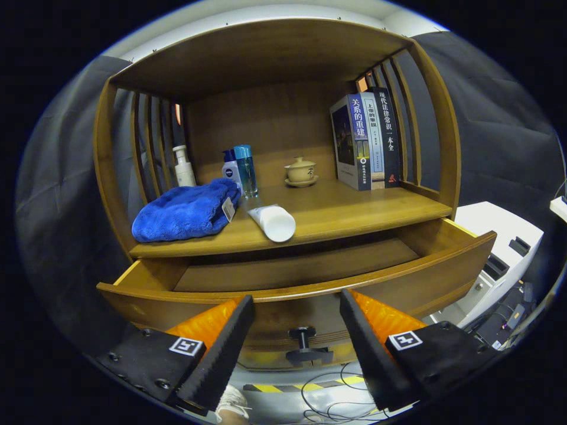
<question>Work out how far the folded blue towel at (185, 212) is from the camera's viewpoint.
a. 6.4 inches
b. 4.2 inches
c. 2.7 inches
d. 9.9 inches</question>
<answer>d.</answer>
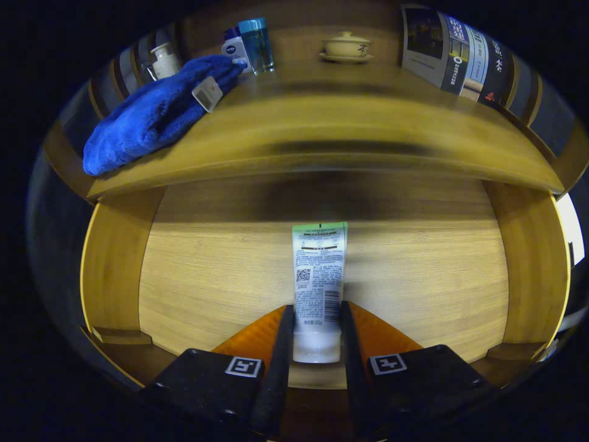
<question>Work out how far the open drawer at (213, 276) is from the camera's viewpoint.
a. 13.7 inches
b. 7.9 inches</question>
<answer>b.</answer>
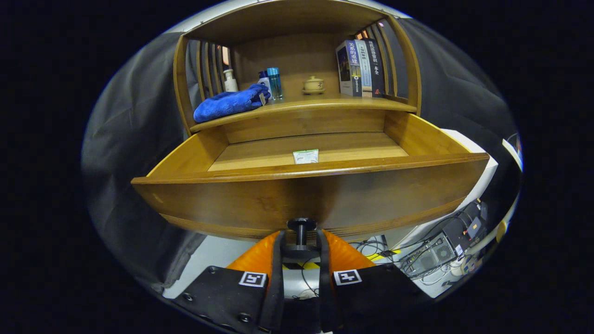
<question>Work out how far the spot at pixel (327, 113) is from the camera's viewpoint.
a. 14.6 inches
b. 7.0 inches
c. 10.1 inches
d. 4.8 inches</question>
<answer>a.</answer>
